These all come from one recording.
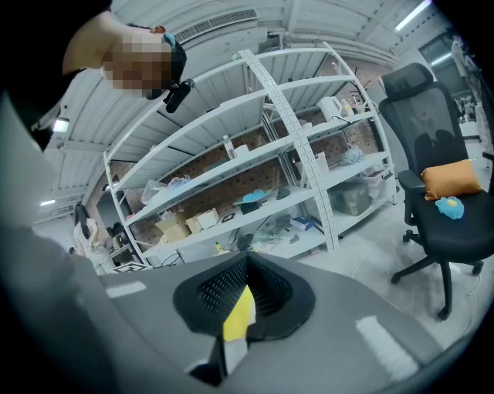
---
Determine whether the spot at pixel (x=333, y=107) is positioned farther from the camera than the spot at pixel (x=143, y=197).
no

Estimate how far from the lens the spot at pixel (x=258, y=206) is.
Depth: 90.8 cm.

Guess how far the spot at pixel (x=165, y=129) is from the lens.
112.2 cm or so.

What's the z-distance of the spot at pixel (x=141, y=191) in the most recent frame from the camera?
The spot at pixel (x=141, y=191) in the most recent frame sits about 155.4 cm away.

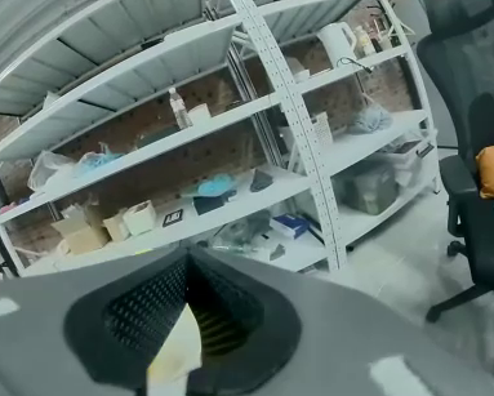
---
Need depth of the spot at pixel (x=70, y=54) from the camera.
The spot at pixel (x=70, y=54) sits about 66.2 cm away.

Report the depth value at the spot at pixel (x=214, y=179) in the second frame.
Somewhere near 100.2 cm.

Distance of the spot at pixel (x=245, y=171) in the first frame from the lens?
Roughly 141.7 cm.

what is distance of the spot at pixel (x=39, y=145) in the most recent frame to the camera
The spot at pixel (x=39, y=145) in the most recent frame sits about 86.3 cm away.

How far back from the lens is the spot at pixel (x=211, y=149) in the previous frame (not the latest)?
It's about 134.7 cm away.

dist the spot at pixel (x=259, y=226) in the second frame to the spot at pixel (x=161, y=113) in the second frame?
I'd say 109.6 cm.

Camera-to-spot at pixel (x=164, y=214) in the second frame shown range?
The camera is 110.0 cm from the spot at pixel (x=164, y=214) in the second frame shown.

